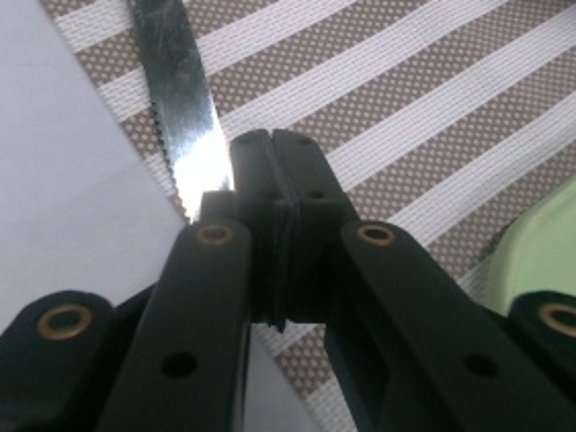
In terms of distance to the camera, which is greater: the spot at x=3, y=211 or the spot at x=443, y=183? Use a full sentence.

For the spot at x=3, y=211 versus the spot at x=443, y=183, the deeper object is the spot at x=443, y=183.

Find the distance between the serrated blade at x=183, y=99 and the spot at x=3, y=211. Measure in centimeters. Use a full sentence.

The vector from the serrated blade at x=183, y=99 to the spot at x=3, y=211 has a length of 5.0cm.

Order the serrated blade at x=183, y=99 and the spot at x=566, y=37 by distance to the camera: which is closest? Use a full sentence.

Between the spot at x=566, y=37 and the serrated blade at x=183, y=99, the nearer to the camera turns out to be the serrated blade at x=183, y=99.

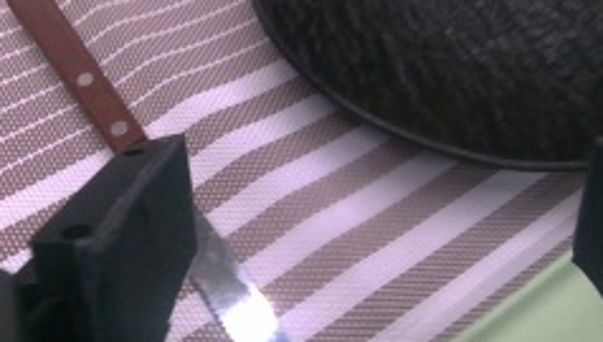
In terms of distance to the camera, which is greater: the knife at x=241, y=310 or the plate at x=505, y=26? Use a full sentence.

For the knife at x=241, y=310 versus the plate at x=505, y=26, the deeper object is the plate.

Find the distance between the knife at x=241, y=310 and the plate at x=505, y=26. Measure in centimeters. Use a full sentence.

The vector from the knife at x=241, y=310 to the plate at x=505, y=26 has a length of 14.7cm.

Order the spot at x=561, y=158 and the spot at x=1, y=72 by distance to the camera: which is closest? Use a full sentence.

Between the spot at x=1, y=72 and the spot at x=561, y=158, the nearer to the camera turns out to be the spot at x=561, y=158.

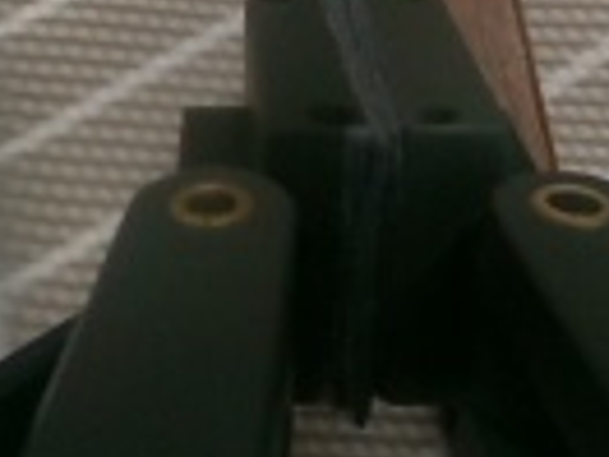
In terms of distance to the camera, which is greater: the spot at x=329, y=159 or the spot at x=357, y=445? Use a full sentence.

For the spot at x=329, y=159 versus the spot at x=357, y=445, the deeper object is the spot at x=357, y=445.

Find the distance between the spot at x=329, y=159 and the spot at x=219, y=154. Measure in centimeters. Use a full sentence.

The vector from the spot at x=329, y=159 to the spot at x=219, y=154 has a length of 1.2cm.

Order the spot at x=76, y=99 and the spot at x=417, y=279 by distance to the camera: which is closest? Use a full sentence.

Between the spot at x=417, y=279 and the spot at x=76, y=99, the nearer to the camera turns out to be the spot at x=417, y=279.

